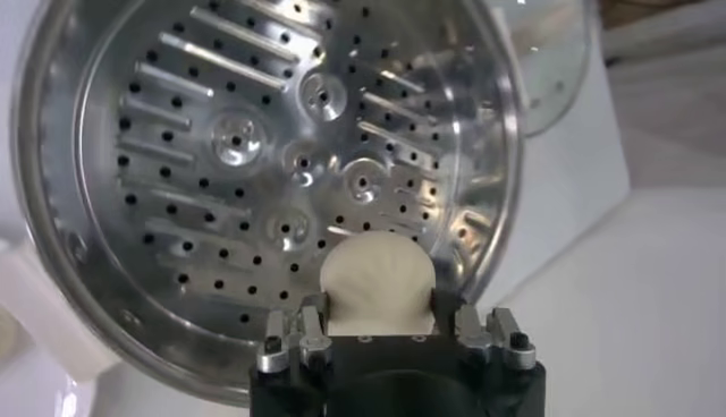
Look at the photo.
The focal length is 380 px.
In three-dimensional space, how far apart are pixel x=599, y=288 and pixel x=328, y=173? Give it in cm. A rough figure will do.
46 cm.
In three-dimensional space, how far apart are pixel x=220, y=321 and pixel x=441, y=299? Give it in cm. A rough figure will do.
16 cm.
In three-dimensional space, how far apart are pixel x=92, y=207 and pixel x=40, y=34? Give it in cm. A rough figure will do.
10 cm.
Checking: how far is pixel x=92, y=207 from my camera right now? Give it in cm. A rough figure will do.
23 cm.
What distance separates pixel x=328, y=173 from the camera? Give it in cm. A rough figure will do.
29 cm.
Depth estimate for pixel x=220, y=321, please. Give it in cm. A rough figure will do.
27 cm.
